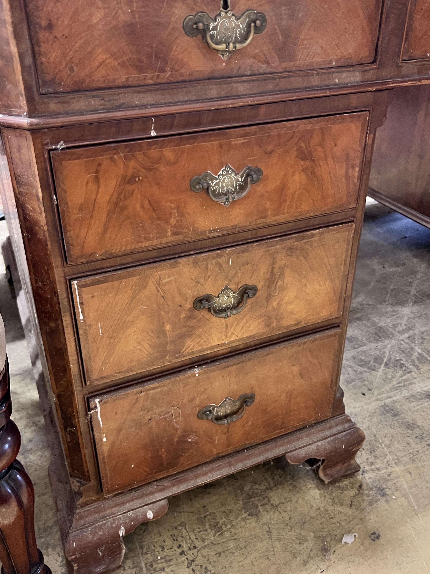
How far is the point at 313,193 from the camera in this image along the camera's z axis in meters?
0.81

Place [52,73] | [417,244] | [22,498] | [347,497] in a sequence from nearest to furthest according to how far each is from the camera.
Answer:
[52,73] → [22,498] → [347,497] → [417,244]

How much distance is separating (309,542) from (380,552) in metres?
0.13

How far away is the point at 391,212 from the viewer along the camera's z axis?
2.32 meters

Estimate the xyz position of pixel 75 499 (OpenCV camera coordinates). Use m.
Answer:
(-0.24, 0.37, 0.93)

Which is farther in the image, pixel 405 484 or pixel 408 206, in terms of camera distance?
pixel 408 206

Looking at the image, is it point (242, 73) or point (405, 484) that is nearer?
point (242, 73)

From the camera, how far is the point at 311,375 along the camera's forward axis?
101 cm

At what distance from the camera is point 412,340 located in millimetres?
1558

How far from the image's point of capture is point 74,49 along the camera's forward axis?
0.57 metres

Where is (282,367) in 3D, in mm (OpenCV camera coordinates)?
(123, 146, 971)

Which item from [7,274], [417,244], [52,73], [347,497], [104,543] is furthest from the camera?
[417,244]

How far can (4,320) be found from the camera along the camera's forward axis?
162cm

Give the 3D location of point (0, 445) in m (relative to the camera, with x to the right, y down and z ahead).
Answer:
(-0.28, 0.21, 0.70)

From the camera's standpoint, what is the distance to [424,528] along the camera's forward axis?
41.7 inches

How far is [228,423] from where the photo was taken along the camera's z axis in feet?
3.18

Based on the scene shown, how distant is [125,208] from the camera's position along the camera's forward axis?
0.69 metres

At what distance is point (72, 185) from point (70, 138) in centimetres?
6

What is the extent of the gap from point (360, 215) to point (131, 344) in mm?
432

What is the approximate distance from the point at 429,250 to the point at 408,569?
1301 millimetres

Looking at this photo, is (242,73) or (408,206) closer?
(242,73)

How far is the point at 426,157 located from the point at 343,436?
3.67 feet

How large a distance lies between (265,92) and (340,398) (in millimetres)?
654
